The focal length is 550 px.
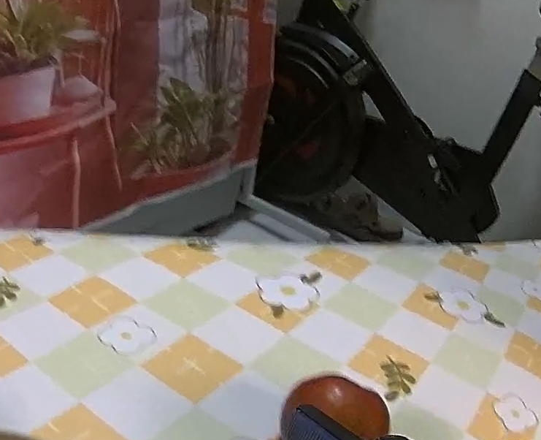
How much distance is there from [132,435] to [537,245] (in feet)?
1.930

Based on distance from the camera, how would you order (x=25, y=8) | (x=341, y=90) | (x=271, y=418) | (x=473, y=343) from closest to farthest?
(x=271, y=418) → (x=473, y=343) → (x=25, y=8) → (x=341, y=90)

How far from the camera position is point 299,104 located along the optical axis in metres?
1.455

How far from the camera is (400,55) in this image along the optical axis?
60.78 inches

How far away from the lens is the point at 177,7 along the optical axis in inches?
41.17

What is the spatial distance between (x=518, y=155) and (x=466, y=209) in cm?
32.2

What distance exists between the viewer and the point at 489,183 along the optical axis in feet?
4.079

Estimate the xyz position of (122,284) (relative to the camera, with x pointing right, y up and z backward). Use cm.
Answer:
(-12.7, -5.5, -45.4)

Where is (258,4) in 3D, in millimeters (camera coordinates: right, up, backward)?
(-8, 515, -1245)

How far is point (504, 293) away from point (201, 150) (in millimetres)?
869

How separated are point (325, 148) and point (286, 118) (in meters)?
0.134

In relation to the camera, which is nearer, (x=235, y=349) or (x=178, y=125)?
(x=235, y=349)

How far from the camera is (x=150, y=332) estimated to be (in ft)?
1.339

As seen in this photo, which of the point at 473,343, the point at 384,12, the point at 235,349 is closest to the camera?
the point at 235,349

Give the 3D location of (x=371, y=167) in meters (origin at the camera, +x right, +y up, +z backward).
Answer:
(0.277, 0.144, -1.454)

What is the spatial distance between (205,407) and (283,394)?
5.9cm

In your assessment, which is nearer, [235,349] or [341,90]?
[235,349]

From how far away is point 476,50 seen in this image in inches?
55.36

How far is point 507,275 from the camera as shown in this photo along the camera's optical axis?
58.6 centimetres

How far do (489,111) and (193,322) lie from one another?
1.283 metres

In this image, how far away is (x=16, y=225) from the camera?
901 mm

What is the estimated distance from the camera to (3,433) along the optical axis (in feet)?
0.861

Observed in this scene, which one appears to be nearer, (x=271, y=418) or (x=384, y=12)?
(x=271, y=418)
